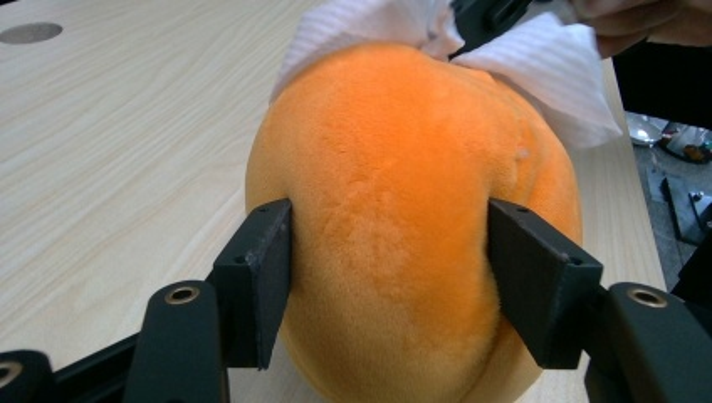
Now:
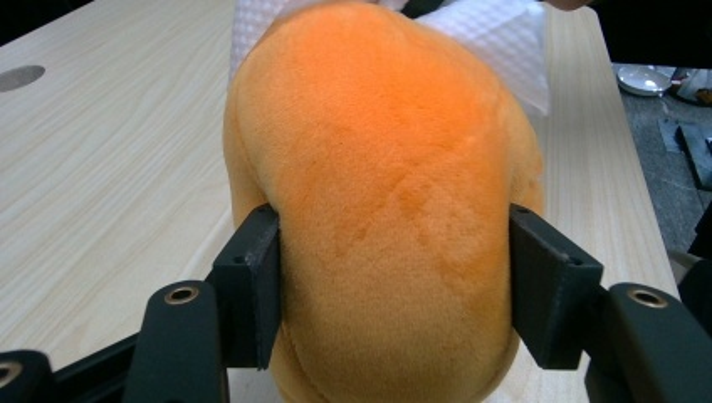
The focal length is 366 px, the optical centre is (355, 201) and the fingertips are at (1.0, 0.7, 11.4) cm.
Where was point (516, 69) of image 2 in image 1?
[565, 89]
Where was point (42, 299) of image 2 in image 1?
[40, 253]
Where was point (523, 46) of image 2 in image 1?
[570, 67]
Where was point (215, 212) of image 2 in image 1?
[227, 190]
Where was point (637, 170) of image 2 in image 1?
[641, 206]
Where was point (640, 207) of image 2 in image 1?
[643, 239]
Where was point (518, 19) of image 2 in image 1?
[560, 42]
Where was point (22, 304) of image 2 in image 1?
[18, 255]
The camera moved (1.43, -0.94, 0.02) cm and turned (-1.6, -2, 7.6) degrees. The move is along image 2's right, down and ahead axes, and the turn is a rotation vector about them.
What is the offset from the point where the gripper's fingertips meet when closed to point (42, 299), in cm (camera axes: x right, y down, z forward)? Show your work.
Same point in image 1: (40, 253)
Lens distortion: small
With the camera's turn undone = (40, 253) rotated by (1.6, 2, -7.6) degrees = (72, 280)
Parallax in x = 72 - 42 = 30 px
Pixels from centre = 72 - 355 = -283 px
Depth = (focal length * move right - pixels from centre * move ahead) / parallax = (366 * 1.43 - (-283) * 0.02) / 30 = (523.38 - (-5.66)) / 30 = 529.04 / 30 = 17.6 cm
Right of the camera: about -15.2 cm
Down from the camera: about 4.8 cm
Offset = (right, down, depth) - fingertips = (-15.2, 4.8, 17.6) - (1.0, 0.7, 11.4) = (-16.2, 4.1, 6.2) cm
Would closing now pinch that exact spot? no
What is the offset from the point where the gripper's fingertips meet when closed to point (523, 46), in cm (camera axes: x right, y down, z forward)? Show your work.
Same point in image 1: (570, 67)
Lens distortion: small
With the camera's turn undone = (570, 67) rotated by (1.6, 2, -7.6) degrees = (569, 23)
Parallax in x = 569 - 523 = 46 px
Pixels from centre = 569 - 355 = 214 px
Depth = (focal length * move right - pixels from centre * move ahead) / parallax = (366 * 1.43 - 214 * 0.02) / 46 = (523.38 - 4.28) / 46 = 519.1 / 46 = 11.3 cm
Right of the camera = (x - centre x) * depth / focal length = (523 - 355) * 11.3 / 366 = 5.2 cm
Down from the camera = (y - centre y) * depth / focal length = (46 - 201) * 11.3 / 366 = -4.8 cm
Offset = (right, down, depth) - fingertips = (5.2, -4.8, 11.3) - (1.0, 0.7, 11.4) = (4.2, -5.5, -0.1) cm
Would closing now pinch that exact spot? no
